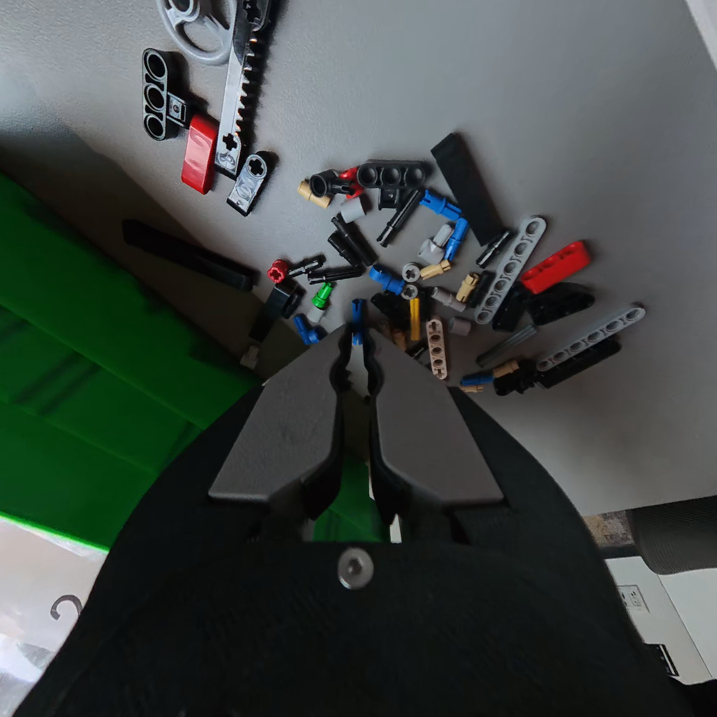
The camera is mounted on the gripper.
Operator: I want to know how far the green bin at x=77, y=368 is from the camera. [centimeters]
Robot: 10.6 cm.
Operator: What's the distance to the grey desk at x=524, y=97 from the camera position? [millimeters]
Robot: 92 mm.
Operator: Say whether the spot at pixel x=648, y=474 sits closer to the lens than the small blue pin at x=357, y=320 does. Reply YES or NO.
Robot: NO.
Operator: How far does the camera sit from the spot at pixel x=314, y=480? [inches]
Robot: 2.7 in.
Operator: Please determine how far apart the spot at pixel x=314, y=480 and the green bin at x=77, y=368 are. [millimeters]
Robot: 100 mm.
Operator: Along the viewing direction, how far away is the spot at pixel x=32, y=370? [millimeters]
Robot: 96 mm.
